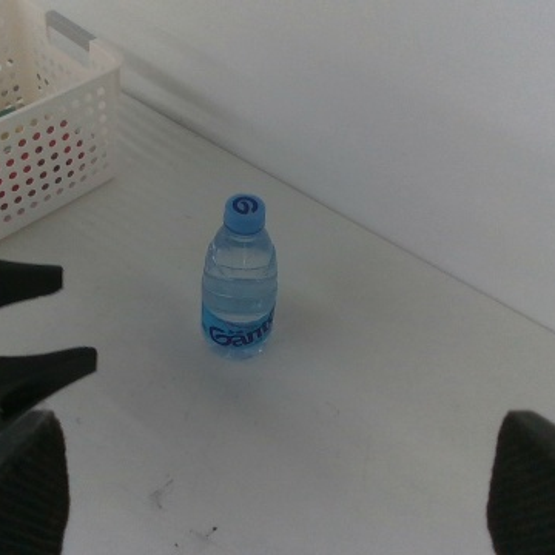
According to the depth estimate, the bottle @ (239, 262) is 54.3 cm from the camera.
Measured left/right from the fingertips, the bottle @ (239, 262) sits 0.8 cm to the left.
